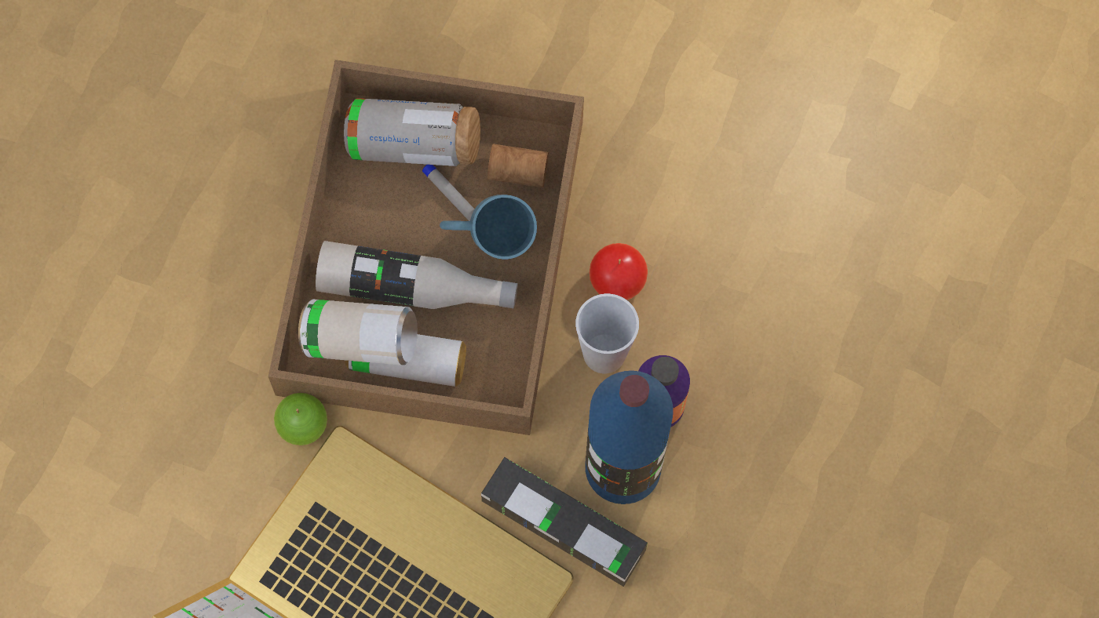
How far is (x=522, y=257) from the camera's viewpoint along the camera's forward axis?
2.652m

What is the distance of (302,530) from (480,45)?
64.5 cm

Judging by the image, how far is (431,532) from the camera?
8.311 ft

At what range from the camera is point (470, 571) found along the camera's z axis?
2.519m

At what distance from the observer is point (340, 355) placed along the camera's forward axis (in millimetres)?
2512

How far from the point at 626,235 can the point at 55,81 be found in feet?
2.371

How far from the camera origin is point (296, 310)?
8.517ft

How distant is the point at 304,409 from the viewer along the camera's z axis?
2534 mm

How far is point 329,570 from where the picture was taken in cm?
251.7

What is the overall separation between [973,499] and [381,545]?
2.227ft

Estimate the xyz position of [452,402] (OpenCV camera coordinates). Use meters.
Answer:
(-0.109, 0.106, 2.518)

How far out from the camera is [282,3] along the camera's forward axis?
2762 mm

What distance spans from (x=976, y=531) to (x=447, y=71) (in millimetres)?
840

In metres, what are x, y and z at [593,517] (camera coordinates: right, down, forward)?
(0.050, 0.235, 2.512)

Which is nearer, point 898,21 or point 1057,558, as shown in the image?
point 1057,558

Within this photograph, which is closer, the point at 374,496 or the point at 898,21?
the point at 374,496
